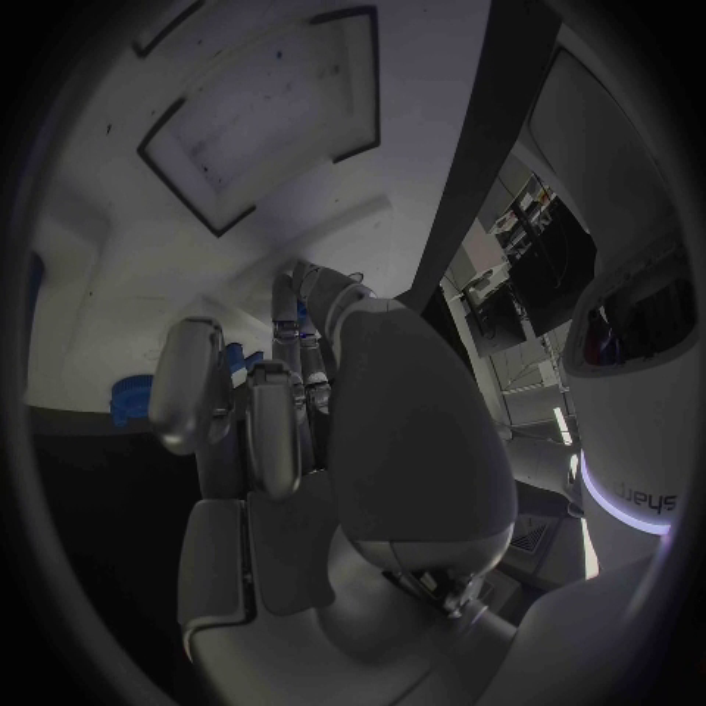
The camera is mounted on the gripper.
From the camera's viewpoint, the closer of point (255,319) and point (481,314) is point (255,319).
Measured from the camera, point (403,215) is 127 millimeters away.
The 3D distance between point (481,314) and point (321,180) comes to 1781 millimeters.
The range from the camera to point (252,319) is 147 millimeters.
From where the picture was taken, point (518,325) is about 1091 millimeters away.
